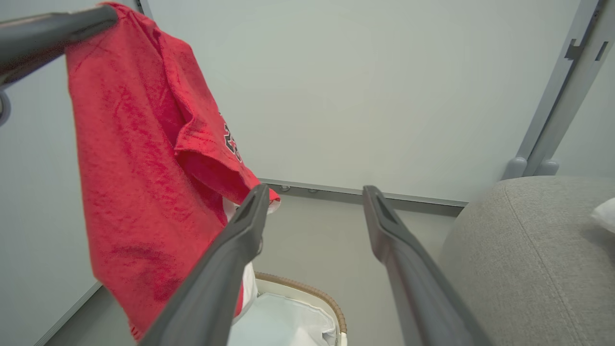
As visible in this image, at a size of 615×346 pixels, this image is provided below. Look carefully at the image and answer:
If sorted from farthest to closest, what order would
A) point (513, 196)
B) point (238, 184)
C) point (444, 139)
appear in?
point (444, 139)
point (513, 196)
point (238, 184)

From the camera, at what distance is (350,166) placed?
698mm

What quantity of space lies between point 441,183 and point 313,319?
488mm

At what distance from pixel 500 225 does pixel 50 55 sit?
454 millimetres

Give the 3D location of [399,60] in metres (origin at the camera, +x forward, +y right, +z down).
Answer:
(0.513, 0.205, -0.249)

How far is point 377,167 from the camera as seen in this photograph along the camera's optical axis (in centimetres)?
67.7

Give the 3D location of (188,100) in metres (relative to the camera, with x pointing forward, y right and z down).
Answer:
(0.158, -0.081, -0.049)

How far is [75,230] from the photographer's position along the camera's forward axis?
1.552 ft

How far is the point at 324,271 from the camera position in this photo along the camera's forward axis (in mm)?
598

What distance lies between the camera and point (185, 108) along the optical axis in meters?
0.158

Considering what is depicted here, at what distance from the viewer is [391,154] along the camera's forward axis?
64.3 cm

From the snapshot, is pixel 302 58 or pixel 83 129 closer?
pixel 83 129

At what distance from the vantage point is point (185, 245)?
0.145 meters

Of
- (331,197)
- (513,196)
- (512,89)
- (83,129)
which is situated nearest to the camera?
(83,129)

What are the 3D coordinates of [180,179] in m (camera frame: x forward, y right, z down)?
(0.151, -0.082, 0.004)

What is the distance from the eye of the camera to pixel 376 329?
0.479 meters

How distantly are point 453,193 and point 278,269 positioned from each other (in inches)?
20.67

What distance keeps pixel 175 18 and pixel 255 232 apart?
72.2 centimetres

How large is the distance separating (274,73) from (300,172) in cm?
30.7

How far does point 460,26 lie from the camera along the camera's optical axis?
451 mm

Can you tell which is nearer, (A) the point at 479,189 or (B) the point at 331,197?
(A) the point at 479,189

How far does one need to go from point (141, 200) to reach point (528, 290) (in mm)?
351

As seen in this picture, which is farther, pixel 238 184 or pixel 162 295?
pixel 238 184
